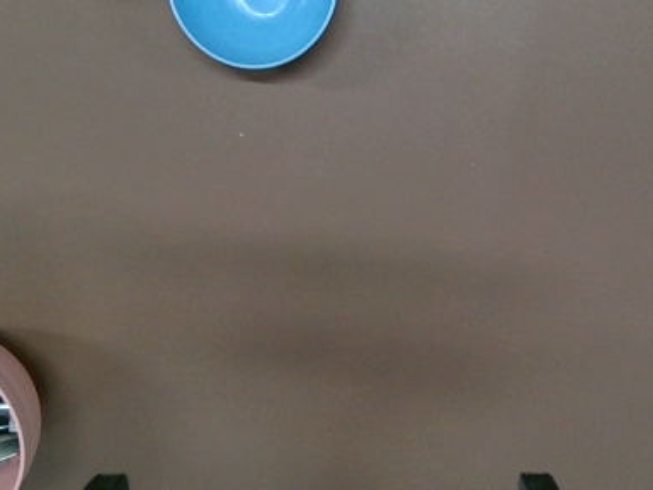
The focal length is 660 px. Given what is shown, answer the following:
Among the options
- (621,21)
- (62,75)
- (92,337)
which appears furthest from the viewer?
(92,337)

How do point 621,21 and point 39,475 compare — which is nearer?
point 621,21

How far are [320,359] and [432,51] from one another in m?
0.302

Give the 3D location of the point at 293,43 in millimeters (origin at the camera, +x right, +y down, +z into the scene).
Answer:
(-27, -168, 550)

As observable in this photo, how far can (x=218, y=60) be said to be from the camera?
0.532 meters

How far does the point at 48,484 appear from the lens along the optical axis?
69.2cm

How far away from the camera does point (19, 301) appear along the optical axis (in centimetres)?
64.7

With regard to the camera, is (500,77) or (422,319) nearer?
(500,77)

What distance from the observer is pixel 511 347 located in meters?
0.617

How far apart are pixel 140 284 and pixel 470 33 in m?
0.378

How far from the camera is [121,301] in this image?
0.638m

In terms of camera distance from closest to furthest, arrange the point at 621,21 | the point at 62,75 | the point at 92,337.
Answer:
the point at 621,21, the point at 62,75, the point at 92,337

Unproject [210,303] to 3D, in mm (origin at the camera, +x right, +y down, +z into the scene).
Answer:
(-109, 55, 631)

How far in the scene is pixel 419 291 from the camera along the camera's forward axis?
0.612m

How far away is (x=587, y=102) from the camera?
1.839 ft

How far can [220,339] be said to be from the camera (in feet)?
2.096

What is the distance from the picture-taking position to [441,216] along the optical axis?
1.949ft

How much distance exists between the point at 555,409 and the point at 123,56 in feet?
1.695

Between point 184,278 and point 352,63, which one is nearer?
point 352,63

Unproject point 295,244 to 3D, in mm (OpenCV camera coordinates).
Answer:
(-28, -1, 611)

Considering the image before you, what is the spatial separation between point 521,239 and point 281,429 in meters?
0.297

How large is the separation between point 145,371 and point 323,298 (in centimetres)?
19.1

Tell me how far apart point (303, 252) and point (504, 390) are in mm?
235
